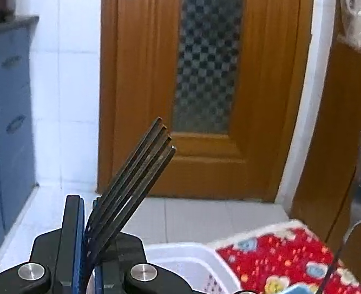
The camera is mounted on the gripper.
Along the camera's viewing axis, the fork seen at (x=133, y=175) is 9 centimeters out.
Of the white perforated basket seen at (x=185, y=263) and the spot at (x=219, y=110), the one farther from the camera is the spot at (x=219, y=110).
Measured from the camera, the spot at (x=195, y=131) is 142 centimeters away.
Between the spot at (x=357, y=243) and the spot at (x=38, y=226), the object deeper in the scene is the spot at (x=38, y=226).
